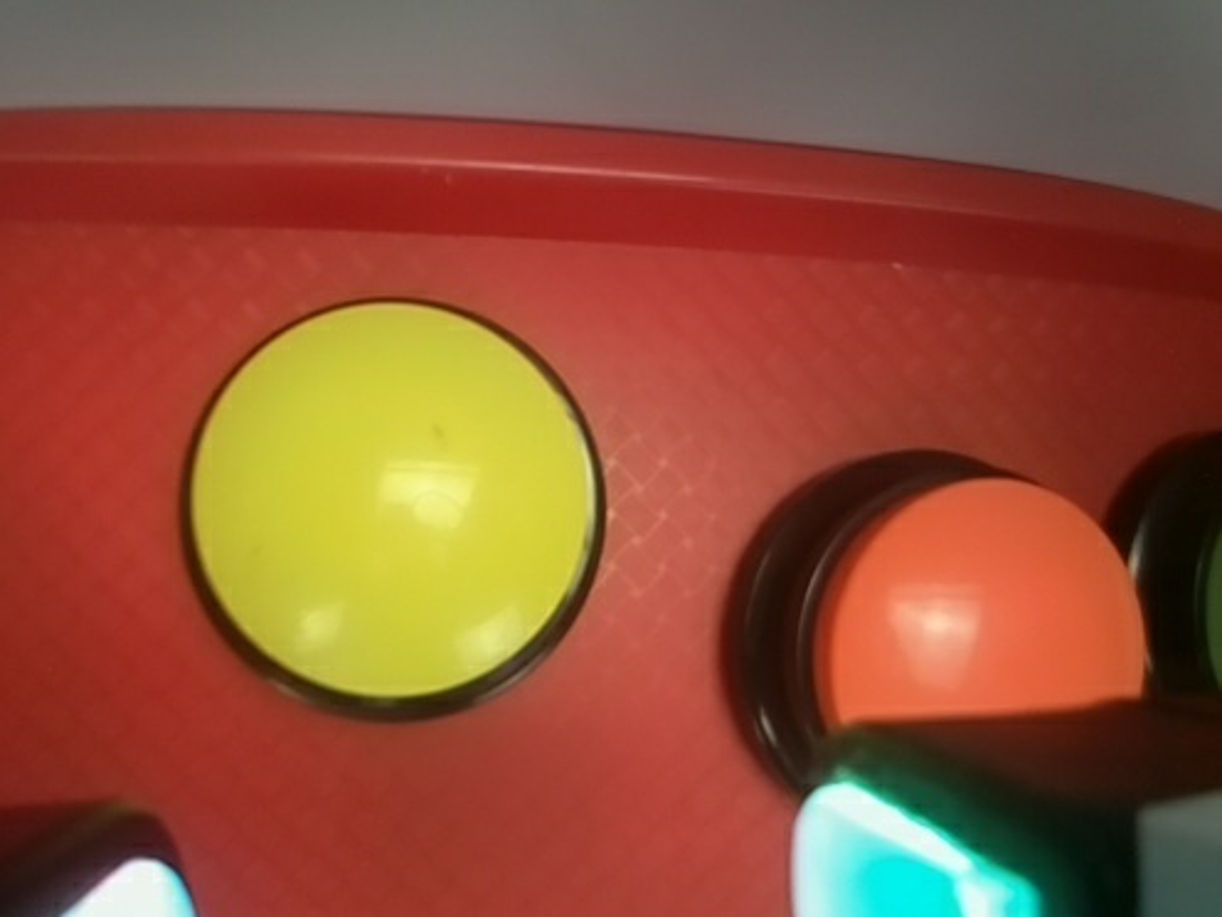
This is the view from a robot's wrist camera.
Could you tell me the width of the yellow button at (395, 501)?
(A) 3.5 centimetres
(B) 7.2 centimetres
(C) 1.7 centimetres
(B) 7.2 centimetres
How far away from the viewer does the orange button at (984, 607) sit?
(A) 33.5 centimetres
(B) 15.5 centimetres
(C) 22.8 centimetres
(B) 15.5 centimetres
